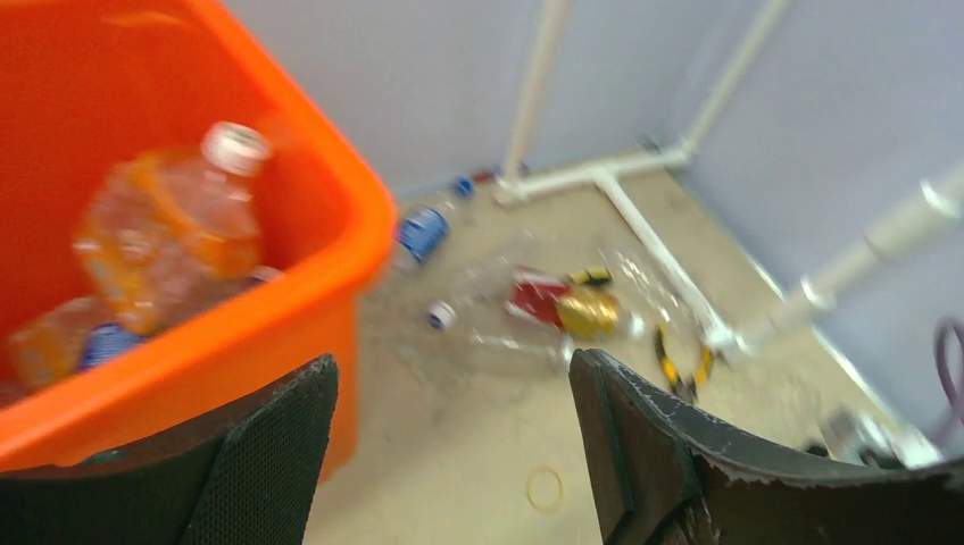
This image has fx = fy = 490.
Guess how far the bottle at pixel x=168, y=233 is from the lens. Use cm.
roughly 35.0 cm
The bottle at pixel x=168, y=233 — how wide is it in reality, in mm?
roughly 106 mm
